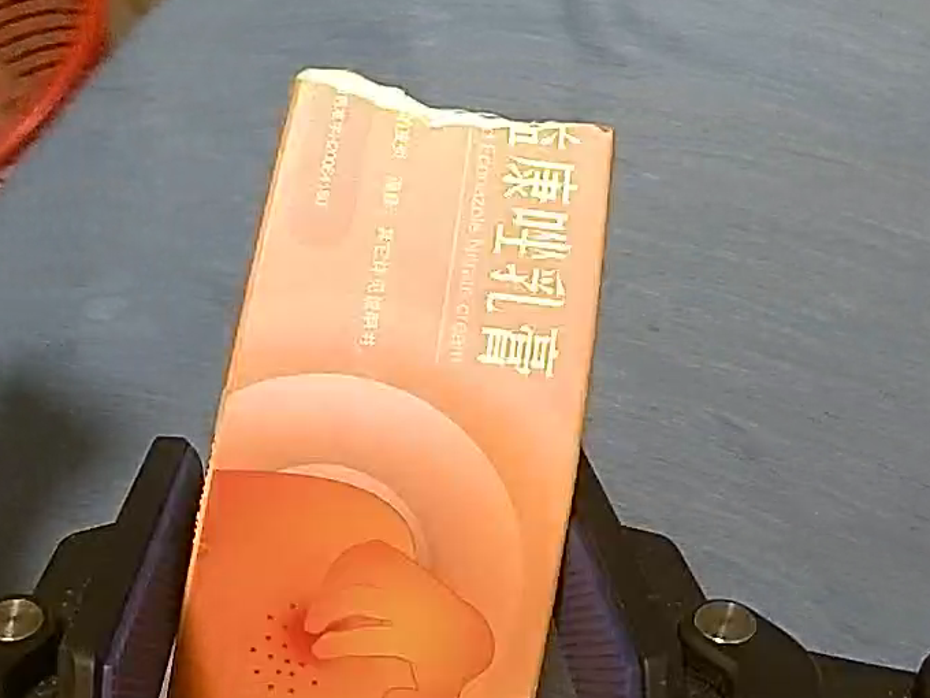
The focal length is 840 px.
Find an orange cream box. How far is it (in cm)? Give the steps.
Position in the image: (393, 459)
Endpoints: (217, 427), (571, 491)
Apparent size = sqrt((571 - 217)^2 + (491 - 427)^2) = 360 px
True size ≈ 4.4 cm
Distance = focal length * true size / apparent size = 840 * 4.4 / 360 = 10.3 cm
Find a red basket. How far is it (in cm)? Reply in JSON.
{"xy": [21, 21], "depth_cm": 48.0}
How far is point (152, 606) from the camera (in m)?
0.086
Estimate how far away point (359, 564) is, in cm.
9.5
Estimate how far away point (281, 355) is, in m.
0.105
